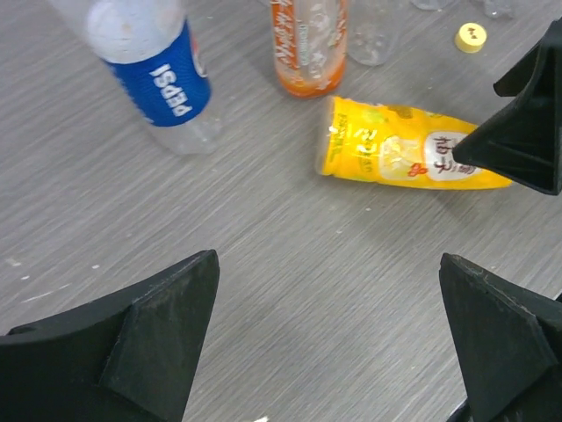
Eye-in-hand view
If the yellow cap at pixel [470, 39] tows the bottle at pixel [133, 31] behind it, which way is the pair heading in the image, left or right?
right
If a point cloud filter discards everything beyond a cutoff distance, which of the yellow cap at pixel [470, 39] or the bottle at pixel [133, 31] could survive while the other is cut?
the bottle
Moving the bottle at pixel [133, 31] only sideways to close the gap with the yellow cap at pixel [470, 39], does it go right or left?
right
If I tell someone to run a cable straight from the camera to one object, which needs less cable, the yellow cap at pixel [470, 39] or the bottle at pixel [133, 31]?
the bottle
